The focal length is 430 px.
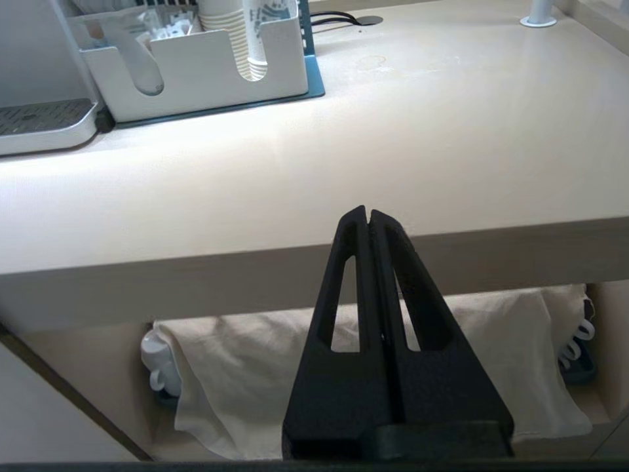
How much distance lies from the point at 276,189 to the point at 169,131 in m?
0.217

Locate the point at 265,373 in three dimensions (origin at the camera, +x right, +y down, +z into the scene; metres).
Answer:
(-0.086, 0.237, 0.740)

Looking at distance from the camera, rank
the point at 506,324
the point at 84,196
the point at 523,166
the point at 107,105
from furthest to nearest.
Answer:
the point at 506,324 → the point at 107,105 → the point at 84,196 → the point at 523,166

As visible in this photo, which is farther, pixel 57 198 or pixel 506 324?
pixel 506 324

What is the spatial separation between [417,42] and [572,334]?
0.548m

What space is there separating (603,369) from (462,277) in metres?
0.475

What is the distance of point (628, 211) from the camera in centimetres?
36.8

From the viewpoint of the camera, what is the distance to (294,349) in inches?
27.95

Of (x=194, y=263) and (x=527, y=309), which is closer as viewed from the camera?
(x=194, y=263)

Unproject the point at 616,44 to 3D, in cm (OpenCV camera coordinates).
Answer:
(43.4, -27.6, 60.0)

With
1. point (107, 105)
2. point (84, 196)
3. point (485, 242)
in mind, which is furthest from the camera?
point (107, 105)

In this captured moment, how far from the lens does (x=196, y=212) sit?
44.4 cm

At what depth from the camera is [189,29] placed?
56.0cm

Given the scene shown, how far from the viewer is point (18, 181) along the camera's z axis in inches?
21.02

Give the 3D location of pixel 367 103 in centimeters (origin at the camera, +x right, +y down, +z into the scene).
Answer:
(6.9, -17.6, 56.8)

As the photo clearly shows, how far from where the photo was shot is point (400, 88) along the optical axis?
58.9cm

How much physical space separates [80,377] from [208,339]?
18.9cm

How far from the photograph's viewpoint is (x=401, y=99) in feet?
1.856

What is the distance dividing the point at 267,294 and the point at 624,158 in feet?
1.260

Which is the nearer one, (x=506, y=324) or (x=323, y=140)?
(x=323, y=140)

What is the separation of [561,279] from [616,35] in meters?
0.422

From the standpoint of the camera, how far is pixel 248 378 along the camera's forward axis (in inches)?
29.16

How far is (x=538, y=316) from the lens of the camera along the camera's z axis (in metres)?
0.647
